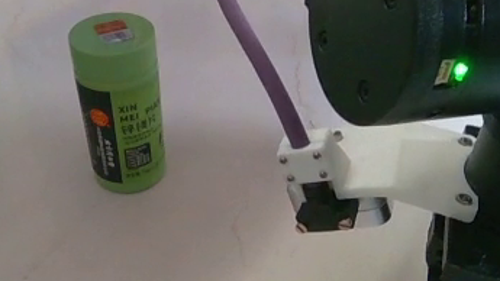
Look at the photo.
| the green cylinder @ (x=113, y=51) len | 11.4 cm |
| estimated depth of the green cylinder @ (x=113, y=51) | 31.3 cm |
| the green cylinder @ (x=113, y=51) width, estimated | 4.6 cm |
